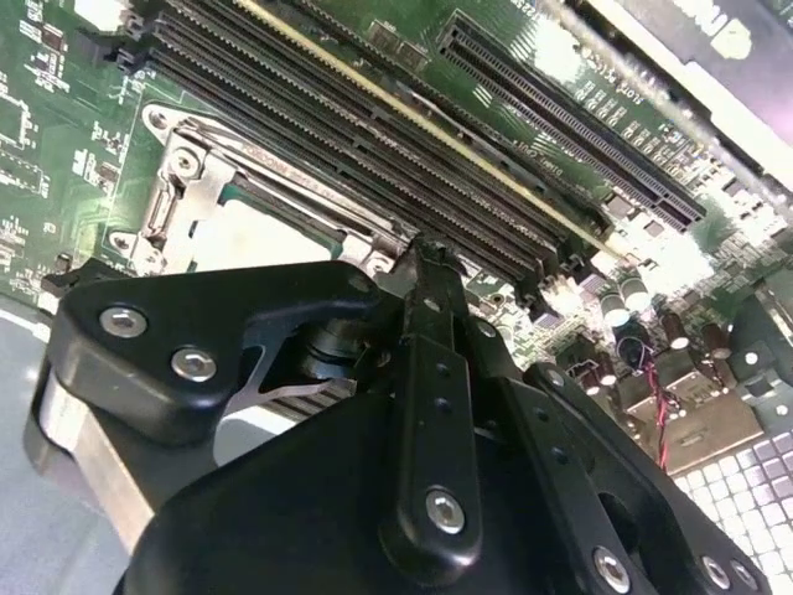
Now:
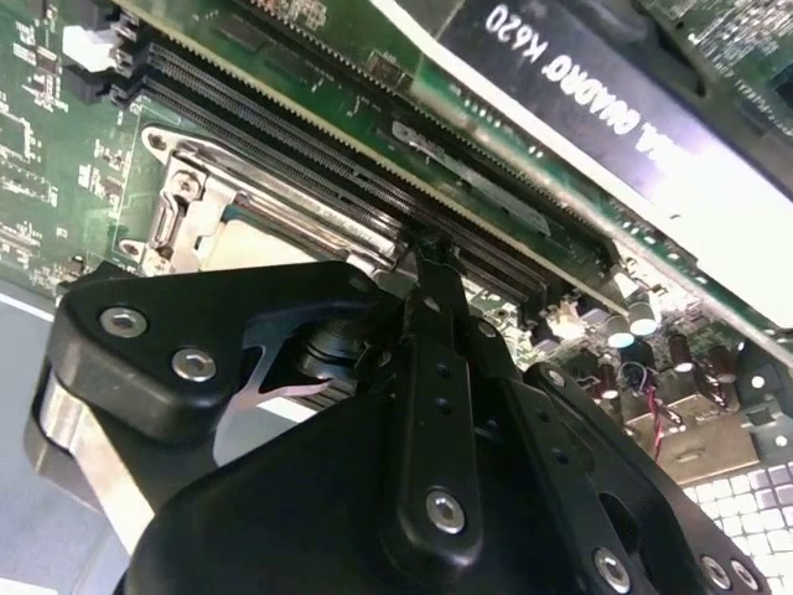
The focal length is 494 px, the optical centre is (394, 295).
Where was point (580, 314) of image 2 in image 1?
[578, 282]
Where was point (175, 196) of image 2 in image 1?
[173, 176]
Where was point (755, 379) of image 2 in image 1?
[748, 356]
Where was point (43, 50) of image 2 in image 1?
[50, 26]
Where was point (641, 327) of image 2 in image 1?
[635, 303]
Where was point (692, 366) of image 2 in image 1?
[687, 341]
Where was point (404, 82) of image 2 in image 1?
[403, 51]
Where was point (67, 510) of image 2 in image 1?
[37, 525]
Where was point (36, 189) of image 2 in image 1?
[27, 179]
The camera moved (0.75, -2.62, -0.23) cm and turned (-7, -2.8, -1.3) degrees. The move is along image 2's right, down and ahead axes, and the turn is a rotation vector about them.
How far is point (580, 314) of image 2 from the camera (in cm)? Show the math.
Same point in image 1: (578, 282)
Lens distortion: small
Corrected for the turn = (578, 282) rotated by (7, 2.8, 1.3) degrees = (609, 225)
Disparity in y = 225 - 314 = -89 px
Pixels from centre = 225 - 295 = -70 px
Depth = (focal length * move down - pixels from centre * move ahead) / disparity = (494 * (-2.62) - (-70) * (-0.23)) / (-89) = (-1294.28 - 16.1) / (-89) = -1310.38 / (-89) = 14.7 cm
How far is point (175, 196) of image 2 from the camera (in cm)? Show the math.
Same point in image 1: (173, 176)
Lens distortion: small
Corrected for the turn = (173, 176) rotated by (7, 2.8, 1.3) degrees = (197, 108)
Disparity in y = 108 - 196 = -88 px
Pixels from centre = 108 - 295 = -187 px
Depth = (focal length * move down - pixels from centre * move ahead) / disparity = (494 * (-2.62) - (-187) * (-0.23)) / (-88) = (-1294.28 - 43.01) / (-88) = -1337.29 / (-88) = 15.2 cm
